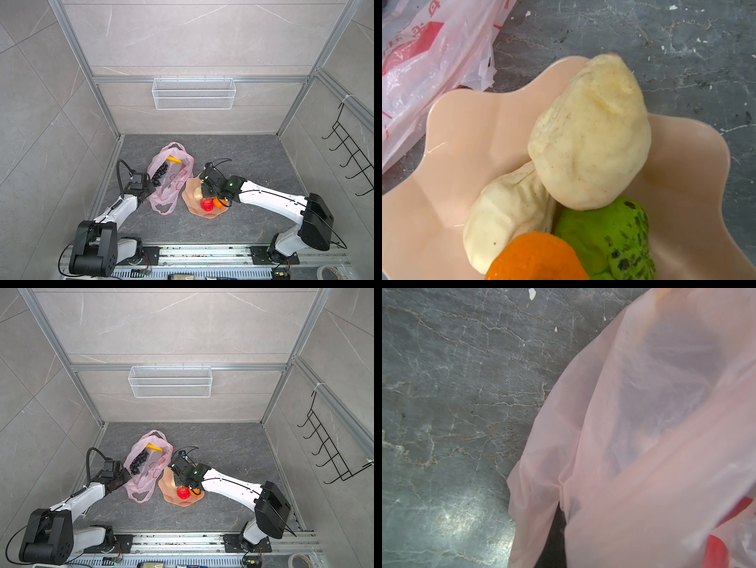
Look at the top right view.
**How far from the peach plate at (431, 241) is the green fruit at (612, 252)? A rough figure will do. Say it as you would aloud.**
fourteen centimetres

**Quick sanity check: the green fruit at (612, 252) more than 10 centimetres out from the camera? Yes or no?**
yes

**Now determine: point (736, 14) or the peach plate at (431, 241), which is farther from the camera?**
point (736, 14)

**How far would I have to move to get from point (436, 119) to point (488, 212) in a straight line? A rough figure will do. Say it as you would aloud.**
seven centimetres

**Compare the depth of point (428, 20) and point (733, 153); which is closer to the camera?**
point (428, 20)

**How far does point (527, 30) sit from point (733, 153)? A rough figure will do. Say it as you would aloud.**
twenty-two centimetres

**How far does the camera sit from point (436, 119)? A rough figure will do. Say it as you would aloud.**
sixteen centimetres

